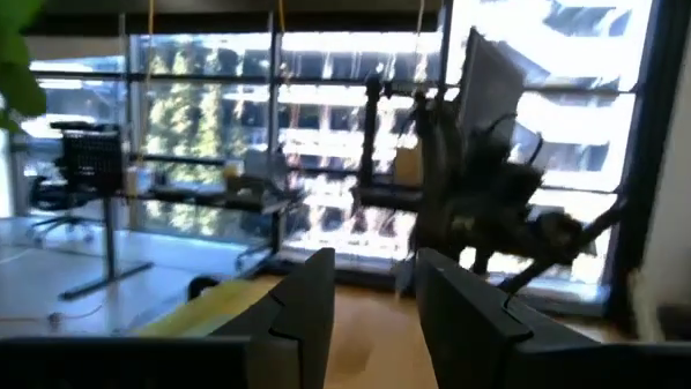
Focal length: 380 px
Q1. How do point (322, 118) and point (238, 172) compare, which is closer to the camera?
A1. Point (238, 172) is closest.

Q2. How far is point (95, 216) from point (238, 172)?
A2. 8.1 feet

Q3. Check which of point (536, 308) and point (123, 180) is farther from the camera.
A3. Point (123, 180) is further.

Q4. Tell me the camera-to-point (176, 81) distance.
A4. Point (176, 81) sits about 11.9 feet away.

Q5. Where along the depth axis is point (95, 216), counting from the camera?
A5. About 12.5 feet.

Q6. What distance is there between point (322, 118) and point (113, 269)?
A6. ~7.0 feet

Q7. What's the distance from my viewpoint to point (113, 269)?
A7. Depth: 9.7 feet.

